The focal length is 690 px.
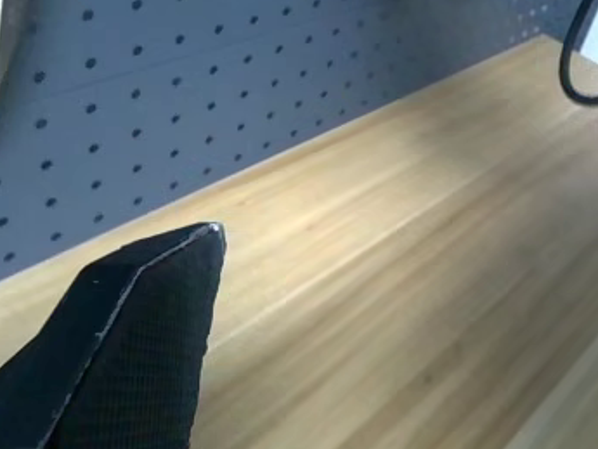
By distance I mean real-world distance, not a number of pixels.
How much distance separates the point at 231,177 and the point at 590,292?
24.1 centimetres

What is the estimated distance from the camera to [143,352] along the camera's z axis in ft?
0.259

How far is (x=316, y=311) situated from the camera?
0.376m

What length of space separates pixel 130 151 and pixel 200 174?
0.191 feet

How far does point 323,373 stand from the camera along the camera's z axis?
1.148ft

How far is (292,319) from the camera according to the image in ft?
1.214

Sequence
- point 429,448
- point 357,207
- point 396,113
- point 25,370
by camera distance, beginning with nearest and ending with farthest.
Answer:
point 25,370 < point 429,448 < point 357,207 < point 396,113

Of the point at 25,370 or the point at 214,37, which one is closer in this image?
the point at 25,370

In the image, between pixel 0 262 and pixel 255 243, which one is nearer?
pixel 0 262

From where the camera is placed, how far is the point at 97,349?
70 mm

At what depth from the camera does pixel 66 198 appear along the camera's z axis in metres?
0.363

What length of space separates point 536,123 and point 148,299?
1.698 ft

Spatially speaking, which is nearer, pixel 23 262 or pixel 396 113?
pixel 23 262

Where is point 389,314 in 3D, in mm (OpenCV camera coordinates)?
(50, 51, 382)

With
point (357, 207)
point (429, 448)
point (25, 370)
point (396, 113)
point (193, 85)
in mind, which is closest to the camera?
point (25, 370)

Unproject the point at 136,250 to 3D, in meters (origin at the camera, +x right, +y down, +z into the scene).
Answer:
(-0.021, 0.003, 0.090)

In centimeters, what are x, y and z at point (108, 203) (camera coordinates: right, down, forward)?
(-10.3, -1.1, 38.6)

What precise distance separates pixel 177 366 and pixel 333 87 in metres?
0.397

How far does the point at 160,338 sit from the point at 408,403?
28.1 cm

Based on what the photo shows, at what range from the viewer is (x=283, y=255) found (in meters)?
0.401

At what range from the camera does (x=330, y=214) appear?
432 millimetres

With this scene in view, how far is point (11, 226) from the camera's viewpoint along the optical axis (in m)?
0.350

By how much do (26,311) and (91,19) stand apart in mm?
145
